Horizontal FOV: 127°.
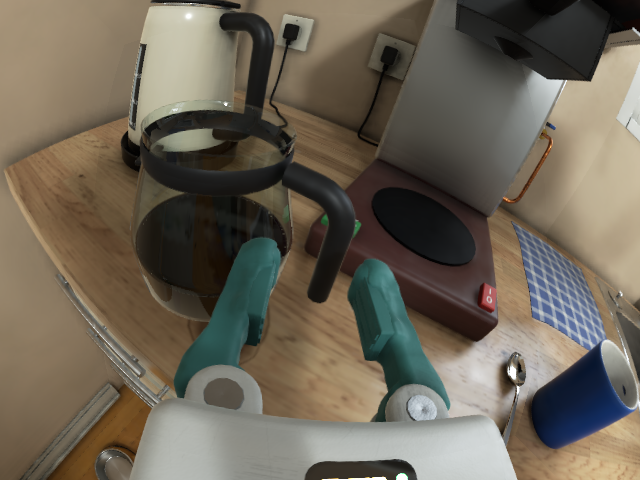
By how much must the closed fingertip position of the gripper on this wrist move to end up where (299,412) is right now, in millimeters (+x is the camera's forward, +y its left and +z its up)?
(49, 12, -103)

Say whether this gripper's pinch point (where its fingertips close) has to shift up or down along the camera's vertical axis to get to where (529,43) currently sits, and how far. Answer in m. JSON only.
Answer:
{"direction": "up", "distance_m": 0.169}

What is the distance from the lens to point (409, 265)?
0.845 ft

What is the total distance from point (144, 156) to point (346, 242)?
4.95 inches

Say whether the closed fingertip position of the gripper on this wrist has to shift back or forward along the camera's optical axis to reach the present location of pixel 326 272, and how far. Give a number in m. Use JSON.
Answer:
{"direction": "forward", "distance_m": 0.056}

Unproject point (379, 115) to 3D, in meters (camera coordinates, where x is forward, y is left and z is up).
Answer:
(0.603, -0.134, 0.281)

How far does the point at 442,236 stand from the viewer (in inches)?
12.12

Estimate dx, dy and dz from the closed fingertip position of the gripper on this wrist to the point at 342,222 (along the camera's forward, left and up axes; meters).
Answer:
(0.033, -0.014, 0.023)

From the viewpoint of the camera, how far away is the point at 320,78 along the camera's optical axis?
2.002 ft

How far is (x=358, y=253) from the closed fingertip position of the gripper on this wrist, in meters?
0.142

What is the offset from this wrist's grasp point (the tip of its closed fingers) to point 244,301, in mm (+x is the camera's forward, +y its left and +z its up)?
(-37, 21, -5)

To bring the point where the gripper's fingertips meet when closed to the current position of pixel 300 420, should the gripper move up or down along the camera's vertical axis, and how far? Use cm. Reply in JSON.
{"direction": "down", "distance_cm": 1.8}

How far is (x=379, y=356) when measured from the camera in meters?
0.094

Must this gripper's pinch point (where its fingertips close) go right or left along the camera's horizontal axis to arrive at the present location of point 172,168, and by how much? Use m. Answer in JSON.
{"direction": "left", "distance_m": 0.073}

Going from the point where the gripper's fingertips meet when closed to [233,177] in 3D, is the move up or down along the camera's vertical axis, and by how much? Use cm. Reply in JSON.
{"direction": "up", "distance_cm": 4.5}

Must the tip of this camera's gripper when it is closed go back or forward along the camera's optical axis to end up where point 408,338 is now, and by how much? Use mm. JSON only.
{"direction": "back", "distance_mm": 33}

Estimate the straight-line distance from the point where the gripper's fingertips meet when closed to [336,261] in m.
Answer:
0.052

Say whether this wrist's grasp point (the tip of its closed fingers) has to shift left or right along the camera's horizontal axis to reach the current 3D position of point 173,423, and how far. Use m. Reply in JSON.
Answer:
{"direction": "left", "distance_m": 0.021}
